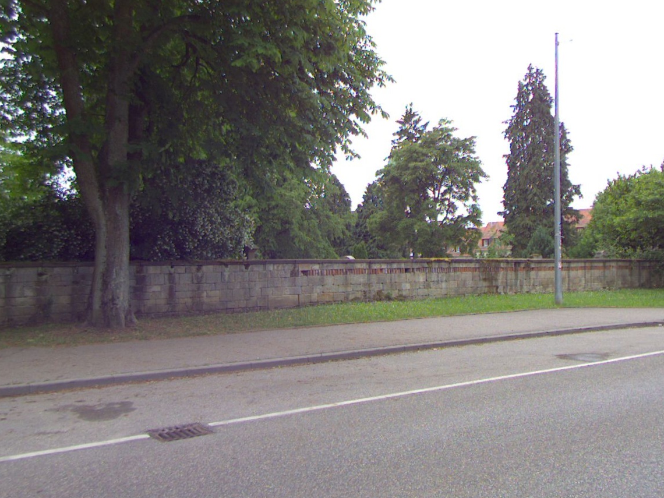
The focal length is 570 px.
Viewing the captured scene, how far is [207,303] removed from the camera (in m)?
14.7

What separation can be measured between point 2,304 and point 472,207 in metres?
49.8

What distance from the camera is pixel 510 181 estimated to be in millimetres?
55783

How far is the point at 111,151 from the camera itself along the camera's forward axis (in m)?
11.9

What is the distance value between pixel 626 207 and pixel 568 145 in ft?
103

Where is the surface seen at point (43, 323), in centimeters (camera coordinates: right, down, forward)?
(-587, 145, 1156)

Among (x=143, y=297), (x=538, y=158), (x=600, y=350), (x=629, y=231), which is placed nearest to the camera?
(x=600, y=350)

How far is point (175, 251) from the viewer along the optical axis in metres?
15.2

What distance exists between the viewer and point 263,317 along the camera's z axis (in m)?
12.9

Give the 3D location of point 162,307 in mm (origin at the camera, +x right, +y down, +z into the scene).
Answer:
(-4187, 1380, 14122)

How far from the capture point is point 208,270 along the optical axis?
582 inches

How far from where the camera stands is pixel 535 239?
34.8 metres

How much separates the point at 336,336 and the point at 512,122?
51.0 m

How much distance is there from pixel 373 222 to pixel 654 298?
41.3 meters

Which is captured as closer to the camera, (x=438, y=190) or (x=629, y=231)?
(x=629, y=231)

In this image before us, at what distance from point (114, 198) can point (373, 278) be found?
8639 mm

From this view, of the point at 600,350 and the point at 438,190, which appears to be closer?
the point at 600,350

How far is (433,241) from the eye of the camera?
53609 mm

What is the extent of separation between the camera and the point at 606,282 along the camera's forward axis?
25756 millimetres

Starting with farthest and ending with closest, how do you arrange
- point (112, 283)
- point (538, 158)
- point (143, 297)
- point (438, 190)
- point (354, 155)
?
point (438, 190) → point (538, 158) → point (354, 155) → point (143, 297) → point (112, 283)

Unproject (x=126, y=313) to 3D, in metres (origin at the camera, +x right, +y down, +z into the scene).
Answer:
(-4.31, 1.30, 11.96)

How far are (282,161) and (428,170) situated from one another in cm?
4601

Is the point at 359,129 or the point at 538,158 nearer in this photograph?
the point at 359,129
